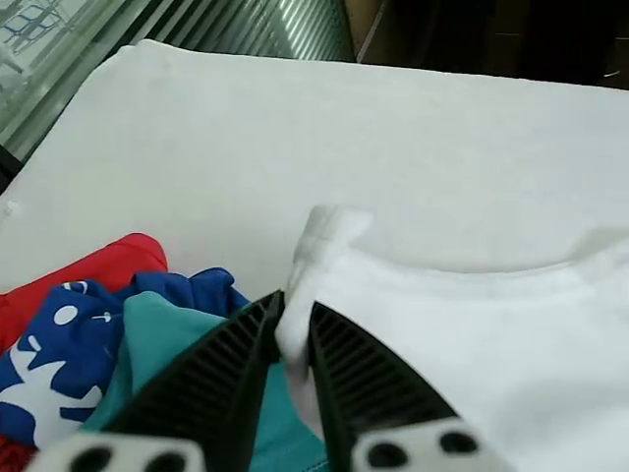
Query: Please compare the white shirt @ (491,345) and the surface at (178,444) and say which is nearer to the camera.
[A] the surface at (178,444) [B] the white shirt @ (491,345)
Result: A
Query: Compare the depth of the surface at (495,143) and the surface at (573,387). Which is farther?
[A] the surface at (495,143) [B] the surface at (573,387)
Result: A
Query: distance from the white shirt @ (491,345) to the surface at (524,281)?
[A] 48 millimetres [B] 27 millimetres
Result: A
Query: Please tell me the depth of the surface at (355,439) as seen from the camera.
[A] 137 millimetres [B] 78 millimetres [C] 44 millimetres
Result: B
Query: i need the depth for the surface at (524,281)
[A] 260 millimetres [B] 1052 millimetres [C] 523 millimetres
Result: A
